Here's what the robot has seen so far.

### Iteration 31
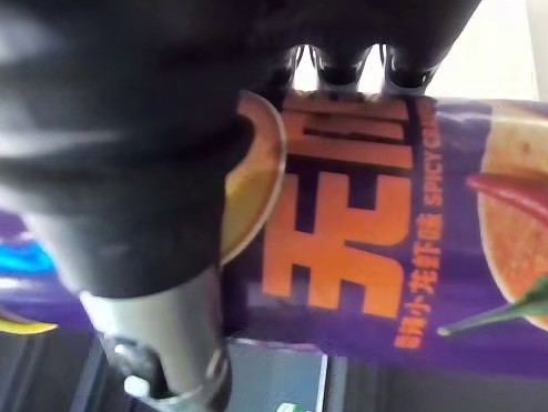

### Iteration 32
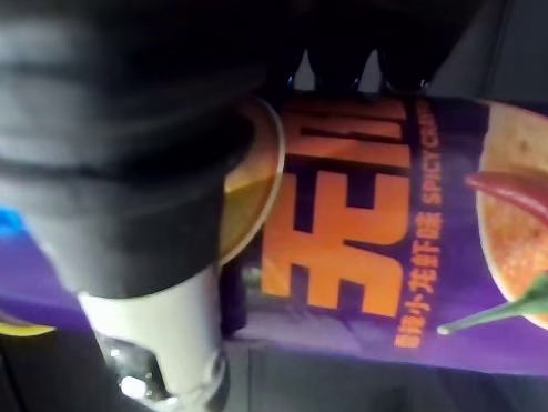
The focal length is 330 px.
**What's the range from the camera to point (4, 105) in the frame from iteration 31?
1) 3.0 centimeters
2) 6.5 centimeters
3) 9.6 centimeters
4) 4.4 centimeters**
4) 4.4 centimeters

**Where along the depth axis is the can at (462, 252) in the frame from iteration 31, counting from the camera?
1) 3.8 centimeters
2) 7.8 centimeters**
2) 7.8 centimeters

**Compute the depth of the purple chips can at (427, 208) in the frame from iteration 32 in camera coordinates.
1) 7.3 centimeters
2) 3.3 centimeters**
1) 7.3 centimeters

